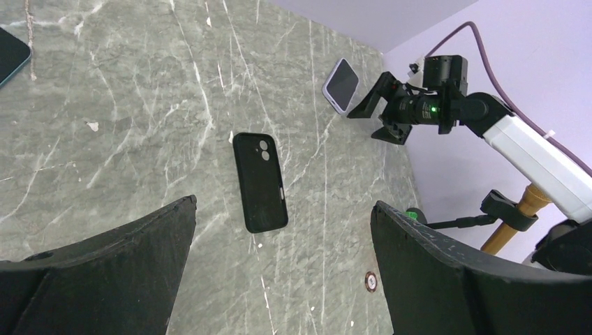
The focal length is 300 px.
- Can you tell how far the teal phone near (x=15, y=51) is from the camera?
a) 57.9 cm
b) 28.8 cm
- b) 28.8 cm
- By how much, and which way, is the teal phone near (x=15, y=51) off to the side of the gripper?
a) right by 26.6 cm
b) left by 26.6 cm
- b) left by 26.6 cm
